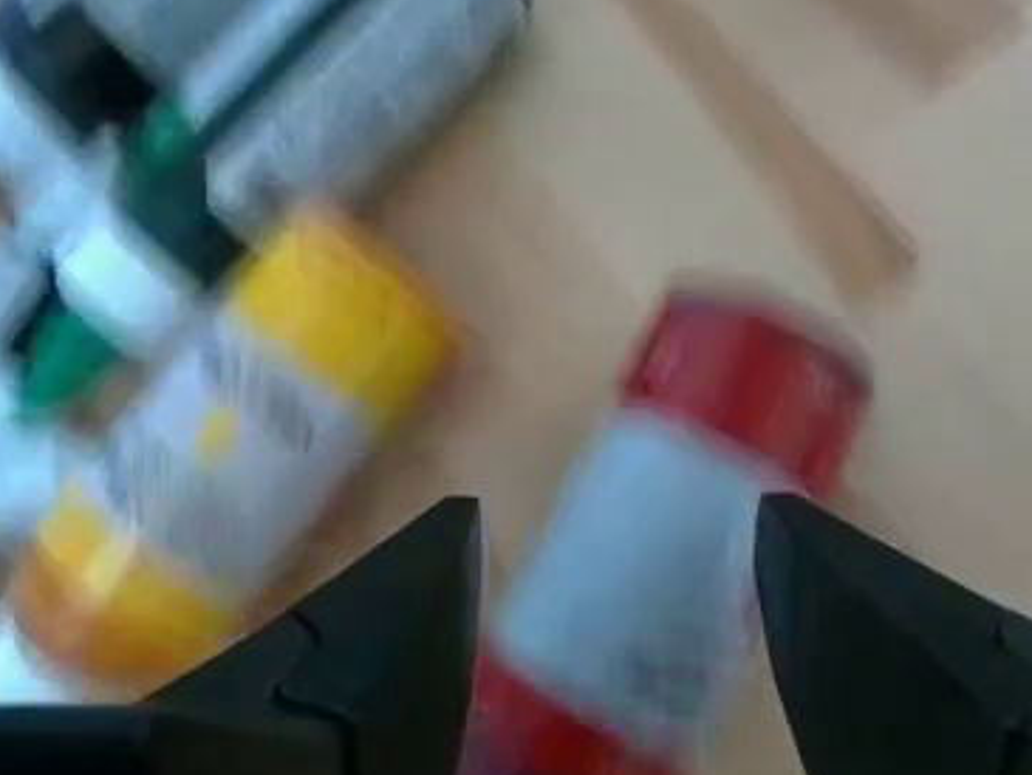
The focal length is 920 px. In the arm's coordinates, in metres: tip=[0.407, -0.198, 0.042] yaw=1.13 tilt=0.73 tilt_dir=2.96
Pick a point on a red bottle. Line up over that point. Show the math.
Red bottle: at (640, 569)
Spot straight below the gripper: (639, 558)
Gap right in the image ≈ 0.000 m
Gap up in the image ≈ -0.001 m
Image right, in the arm's axes = (cos(yaw), sin(yaw)) = (cos(1.13), sin(1.13)) = (0.427, 0.904)
Image up, in the arm's axes = (-sin(yaw), cos(yaw)) = (-0.904, 0.427)
Move = gap right × image right + gap up × image up = 0.000 × (0.427, 0.904) + (-0.001) × (-0.904, 0.427) = (0.001, 0.000) m
Target = tip + move = (0.407, -0.198) + (0.001, 0.000) = (0.408, -0.198) m
Distance to move = √(0.001² + 0.000²) = 0.001 m
Lined up before the move (within 0.02 m)? 0.001 < 0.02, so yes
